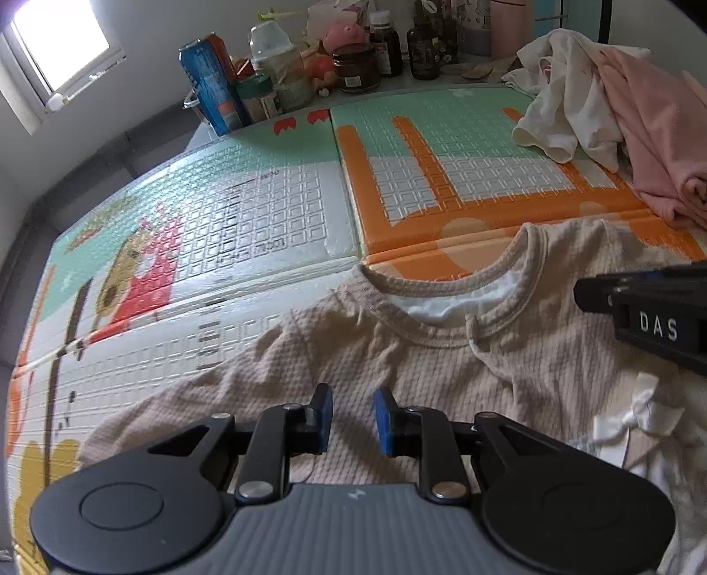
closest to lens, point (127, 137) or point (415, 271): point (415, 271)
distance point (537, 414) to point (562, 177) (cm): 24.9
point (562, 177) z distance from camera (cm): 26.4
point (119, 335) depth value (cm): 25.2
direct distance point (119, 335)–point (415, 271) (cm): 26.8
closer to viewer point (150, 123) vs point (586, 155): point (586, 155)
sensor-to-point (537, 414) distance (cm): 14.6
